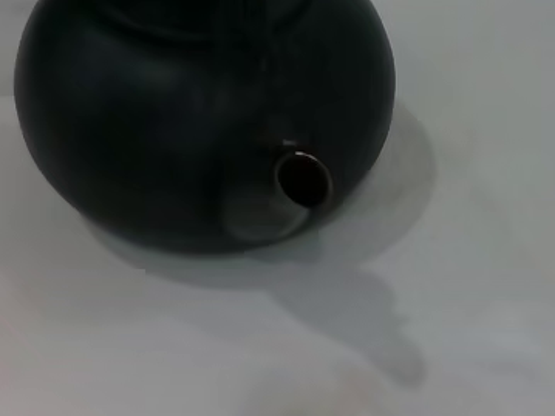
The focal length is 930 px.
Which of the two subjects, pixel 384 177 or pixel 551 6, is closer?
pixel 384 177

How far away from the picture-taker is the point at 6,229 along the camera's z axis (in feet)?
1.098

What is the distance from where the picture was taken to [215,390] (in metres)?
0.288

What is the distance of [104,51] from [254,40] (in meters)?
0.044

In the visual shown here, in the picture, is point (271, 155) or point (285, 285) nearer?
point (271, 155)

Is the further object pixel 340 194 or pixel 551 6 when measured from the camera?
pixel 551 6

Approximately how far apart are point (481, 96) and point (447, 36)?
0.044 m

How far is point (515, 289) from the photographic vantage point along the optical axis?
0.313 metres

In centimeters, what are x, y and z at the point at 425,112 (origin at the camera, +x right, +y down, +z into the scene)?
(6.1, -3.9, 37.9)

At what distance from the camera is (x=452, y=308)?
308 millimetres

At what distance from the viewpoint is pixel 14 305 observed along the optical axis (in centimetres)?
31.2

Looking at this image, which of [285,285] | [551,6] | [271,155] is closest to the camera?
[271,155]

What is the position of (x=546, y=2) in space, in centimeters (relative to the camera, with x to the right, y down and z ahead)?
(12.9, -9.9, 43.7)

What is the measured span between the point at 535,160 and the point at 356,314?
106 mm

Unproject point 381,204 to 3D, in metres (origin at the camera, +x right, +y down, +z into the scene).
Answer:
(0.038, -0.001, 0.341)

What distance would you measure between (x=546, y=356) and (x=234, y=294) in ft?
0.336

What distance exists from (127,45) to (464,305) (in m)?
0.136

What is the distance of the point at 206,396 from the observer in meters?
0.286

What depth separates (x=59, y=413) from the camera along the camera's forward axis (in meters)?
0.283

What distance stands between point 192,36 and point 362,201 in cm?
10.4

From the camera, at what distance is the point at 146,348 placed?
29.9 cm

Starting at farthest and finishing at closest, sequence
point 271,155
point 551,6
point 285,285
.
point 551,6
point 285,285
point 271,155

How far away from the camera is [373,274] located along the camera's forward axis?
31.8cm
